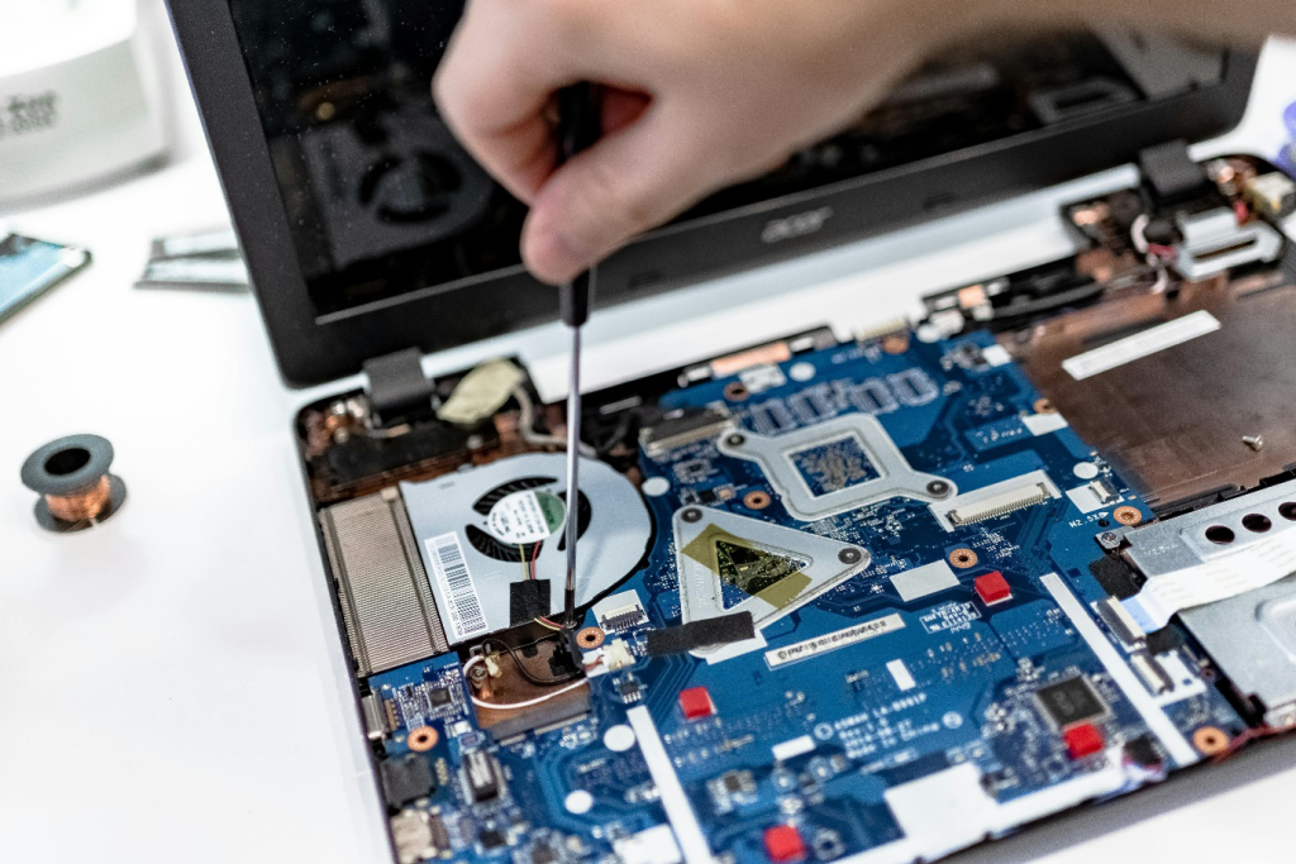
Work out how far the black electrical tape near column 701, row 635 is from the camera's viewpoint. Answer in cm. Round it. Write numbers in words. sixty-six centimetres
Please estimate the real-world length of the screwdriver near column 577, row 305, taking its longest visible dimension. Answer in cm. Round it. Write numbers in words. sixteen centimetres
How far is the cooling fan from me, looking through this camera? Answer in cm. Round it. Write numbers in words. seventy-one centimetres
Tell me how wide the screwdriver handle near column 571, row 144 is. Answer in cm. Round it. Write numbers in words. one centimetre
Does the black electrical tape near column 701, row 635 fit in 2 centimetres of space side to side? yes
i need the depth for the screwdriver near column 577, row 305
Answer in cm. Round it. Write numbers in words. sixty-one centimetres
